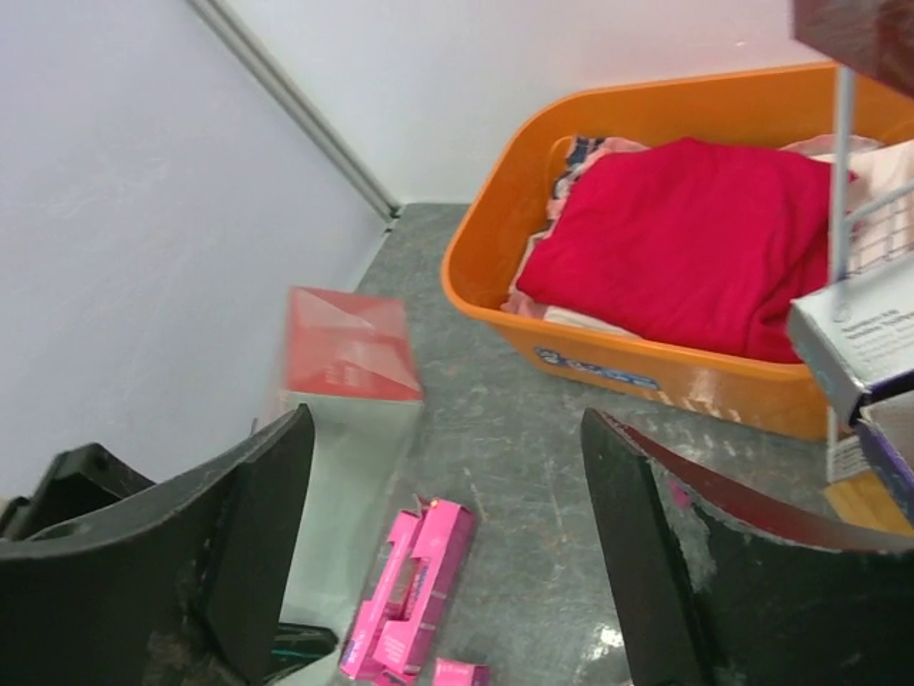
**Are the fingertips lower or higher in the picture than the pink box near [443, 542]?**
higher

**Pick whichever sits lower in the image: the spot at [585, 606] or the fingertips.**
the spot at [585, 606]

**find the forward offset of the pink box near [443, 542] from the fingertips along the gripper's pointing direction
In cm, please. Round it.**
13 cm

